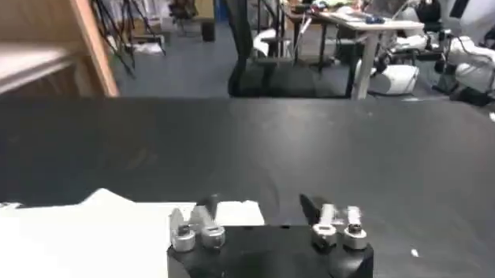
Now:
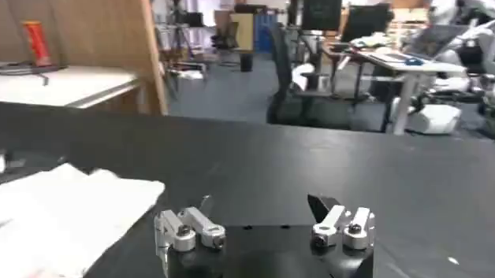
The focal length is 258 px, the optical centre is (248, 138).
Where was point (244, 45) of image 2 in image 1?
[205, 12]
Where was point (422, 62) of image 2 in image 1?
[382, 20]
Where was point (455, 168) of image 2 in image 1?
[415, 135]
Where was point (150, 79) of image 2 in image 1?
[86, 54]
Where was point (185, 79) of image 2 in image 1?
[143, 53]
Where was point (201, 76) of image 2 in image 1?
[160, 49]
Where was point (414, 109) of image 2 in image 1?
[376, 70]
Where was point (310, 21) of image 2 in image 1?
out of view
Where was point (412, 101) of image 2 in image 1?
[374, 63]
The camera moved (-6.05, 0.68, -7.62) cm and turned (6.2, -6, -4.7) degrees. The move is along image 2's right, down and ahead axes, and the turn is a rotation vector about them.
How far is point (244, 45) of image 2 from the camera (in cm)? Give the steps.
Same point in image 1: (205, 12)
Lens distortion: small
Without the rotation = (205, 12) rotated by (-6.2, 6, 4.7) degrees = (242, 44)
Disparity in x = 242 − 244 = -2 px, too small to triangulate
Depth ≈ 659.6 cm
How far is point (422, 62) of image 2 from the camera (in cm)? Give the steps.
Same point in image 1: (382, 20)
Lens distortion: small
Without the rotation = (382, 20) rotated by (-6.2, 6, 4.7) degrees = (420, 59)
Disparity in y = 59 − 62 = -3 px, too small to triangulate
Depth ≈ 138.1 cm
